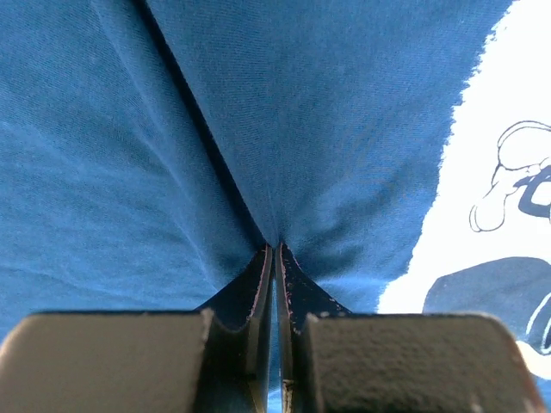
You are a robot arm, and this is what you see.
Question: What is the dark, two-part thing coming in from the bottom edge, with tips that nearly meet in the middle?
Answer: It is the gripper, with two slim pointed fingers.

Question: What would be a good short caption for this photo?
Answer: Gripper pinching a fold of blue cloth

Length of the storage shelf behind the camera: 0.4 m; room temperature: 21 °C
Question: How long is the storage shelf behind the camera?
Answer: 0.4 m

Question: I want to know how far the fabric at pixel <216, 155> is from the camera.
Answer: 12.0 cm

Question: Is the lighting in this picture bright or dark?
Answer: Bright

